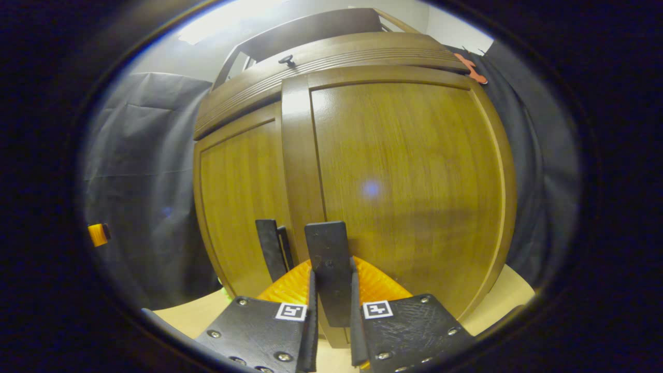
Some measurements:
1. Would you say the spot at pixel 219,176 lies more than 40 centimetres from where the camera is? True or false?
False
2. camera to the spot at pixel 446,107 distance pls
Roughly 0.127 metres.
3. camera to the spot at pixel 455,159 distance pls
Somewhere near 0.129 metres.
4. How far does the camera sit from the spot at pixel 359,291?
Roughly 0.082 metres.
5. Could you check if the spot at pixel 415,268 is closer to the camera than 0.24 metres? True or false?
True
